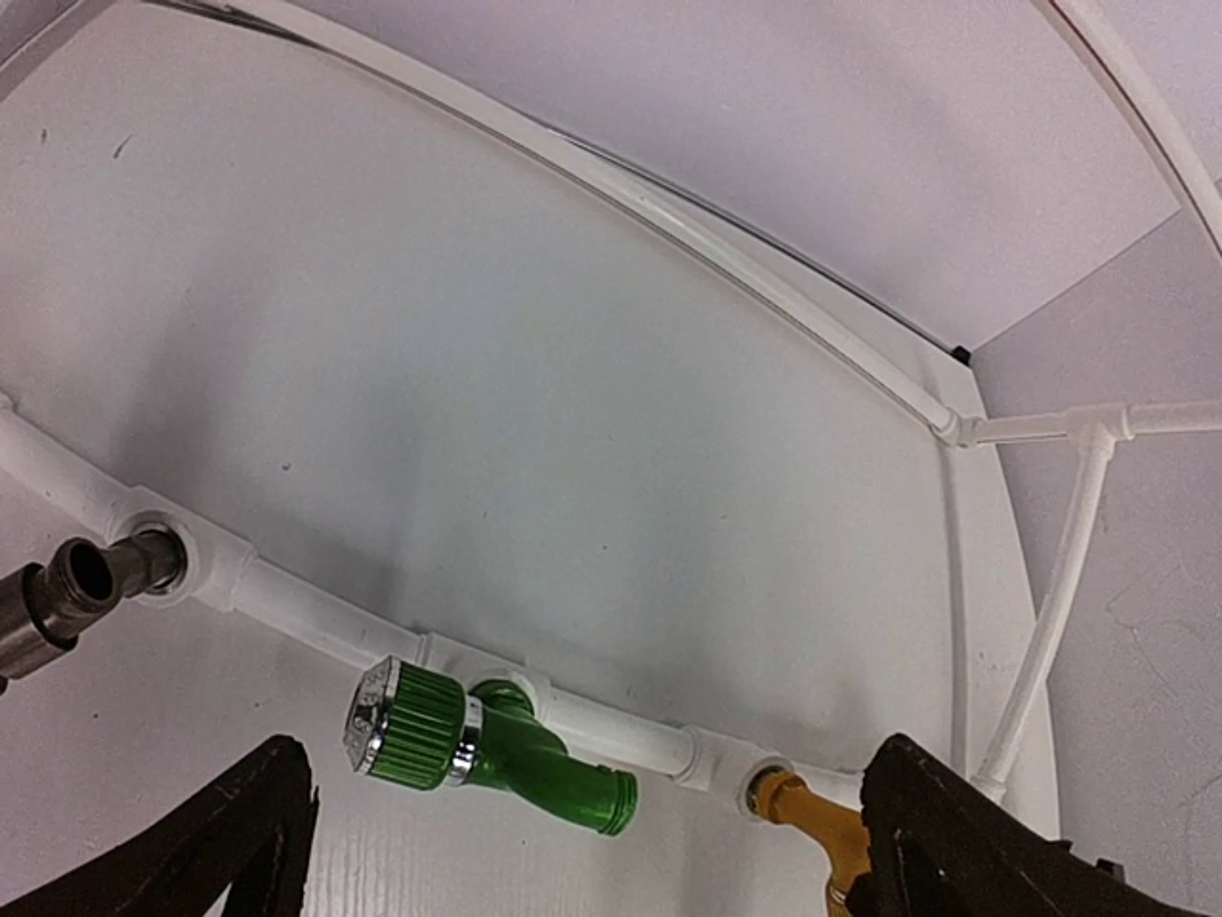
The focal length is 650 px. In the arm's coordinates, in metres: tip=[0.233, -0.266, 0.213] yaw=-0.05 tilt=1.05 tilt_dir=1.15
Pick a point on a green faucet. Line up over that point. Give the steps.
Green faucet: pixel (422, 734)
Where the gripper would land: (417, 767)
Offset right in the image ≈ 0.000 m
Offset up in the image ≈ 0.010 m
Image right, in the arm's axes = (cos(yaw), sin(yaw)) = (cos(-0.05), sin(-0.05)) = (0.999, -0.050)
Image up, in the arm's axes = (-sin(yaw), cos(yaw)) = (0.050, 0.999)
Move = offset right × image right + offset up × image up = 0.000 × (0.999, -0.050) + 0.010 × (0.050, 0.999) = (0.001, 0.010) m
Goal = tip + move = (0.233, -0.266) + (0.001, 0.010) = (0.234, -0.256) m
Distance to move = √(0.001² + 0.010²) = 0.010 m
Lined up to begin with (within 0.02 m)? 0.010 < 0.02, so yes
